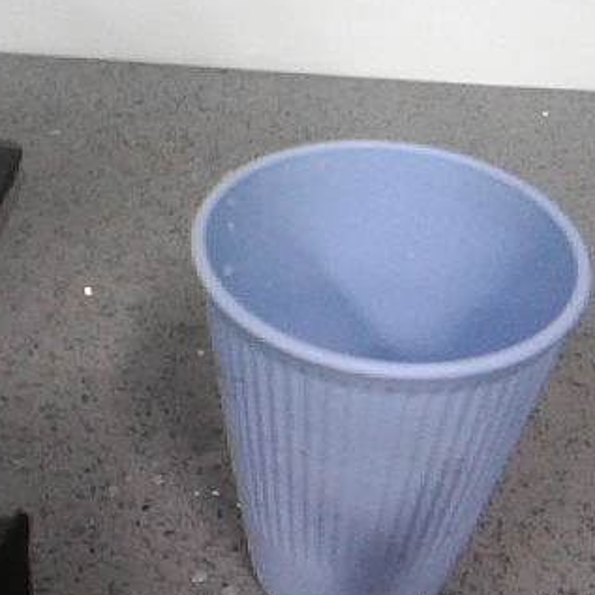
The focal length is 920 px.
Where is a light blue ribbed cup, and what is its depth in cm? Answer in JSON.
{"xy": [400, 289], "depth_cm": 23.4}
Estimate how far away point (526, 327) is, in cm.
20.1
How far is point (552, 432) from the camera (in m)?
0.301
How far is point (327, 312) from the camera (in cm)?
23.4
